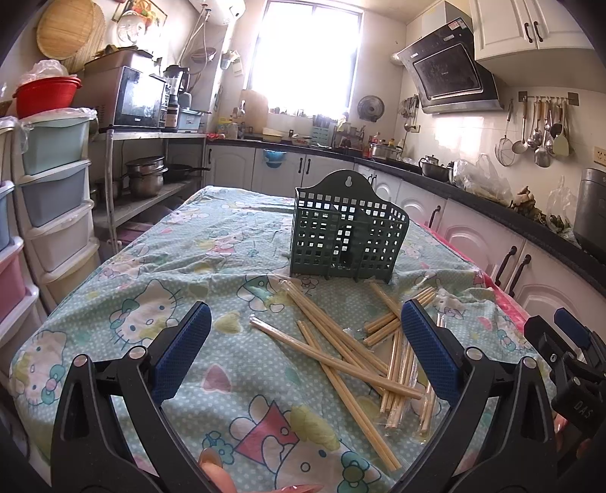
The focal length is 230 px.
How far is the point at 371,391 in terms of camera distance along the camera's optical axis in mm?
181

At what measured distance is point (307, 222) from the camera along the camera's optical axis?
1.068ft

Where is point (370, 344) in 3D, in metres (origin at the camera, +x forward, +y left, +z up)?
(0.233, -0.075, -0.113)

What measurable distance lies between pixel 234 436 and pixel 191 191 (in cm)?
194.6

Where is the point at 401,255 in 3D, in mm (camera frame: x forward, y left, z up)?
(489, -220, -30)

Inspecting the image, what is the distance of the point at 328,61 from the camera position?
199.3cm

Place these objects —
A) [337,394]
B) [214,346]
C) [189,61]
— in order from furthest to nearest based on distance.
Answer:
[189,61]
[214,346]
[337,394]

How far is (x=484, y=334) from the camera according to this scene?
25.6 cm

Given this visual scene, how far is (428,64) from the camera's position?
3.768 ft

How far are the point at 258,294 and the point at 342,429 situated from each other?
7.70 inches

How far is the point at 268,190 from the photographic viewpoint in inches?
74.53

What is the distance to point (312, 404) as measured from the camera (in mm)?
158

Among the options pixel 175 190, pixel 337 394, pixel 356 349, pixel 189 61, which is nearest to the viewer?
pixel 337 394

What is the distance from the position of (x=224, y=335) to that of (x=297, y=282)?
142mm

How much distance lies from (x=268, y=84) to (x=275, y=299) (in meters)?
2.501

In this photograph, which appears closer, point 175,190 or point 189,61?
point 175,190

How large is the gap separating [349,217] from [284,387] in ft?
0.995

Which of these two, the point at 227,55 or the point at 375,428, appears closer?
the point at 375,428

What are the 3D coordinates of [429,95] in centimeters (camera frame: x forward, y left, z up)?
(140.2, -102.4, 117.9)

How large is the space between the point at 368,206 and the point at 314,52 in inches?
100.09

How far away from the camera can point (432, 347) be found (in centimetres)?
7.7

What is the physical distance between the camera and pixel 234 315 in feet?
0.822
